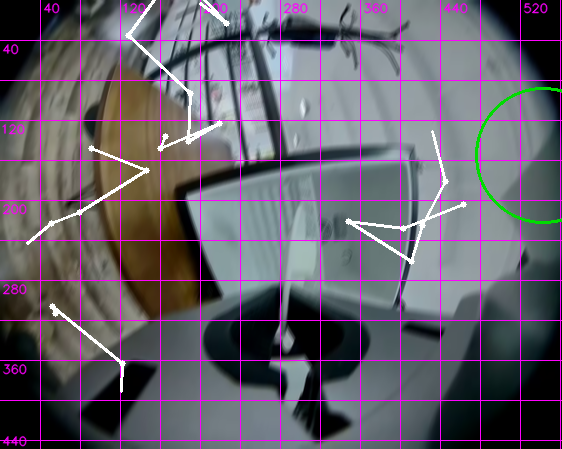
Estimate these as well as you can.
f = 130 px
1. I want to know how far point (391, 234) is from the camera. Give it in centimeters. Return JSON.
{"value_cm": 27.5}
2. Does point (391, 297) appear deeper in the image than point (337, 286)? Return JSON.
{"value": false}
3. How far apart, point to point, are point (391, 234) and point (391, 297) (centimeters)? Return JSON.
{"value_cm": 18.3}
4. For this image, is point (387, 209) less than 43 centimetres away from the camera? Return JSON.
{"value": true}
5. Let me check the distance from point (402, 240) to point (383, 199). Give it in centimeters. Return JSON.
{"value_cm": 10.8}
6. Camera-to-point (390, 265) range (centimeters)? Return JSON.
{"value_cm": 28.7}
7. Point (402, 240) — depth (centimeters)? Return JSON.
{"value_cm": 24.0}
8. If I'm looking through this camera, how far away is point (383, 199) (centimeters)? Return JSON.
{"value_cm": 27.6}
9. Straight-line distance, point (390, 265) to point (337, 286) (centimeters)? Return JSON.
{"value_cm": 18.4}
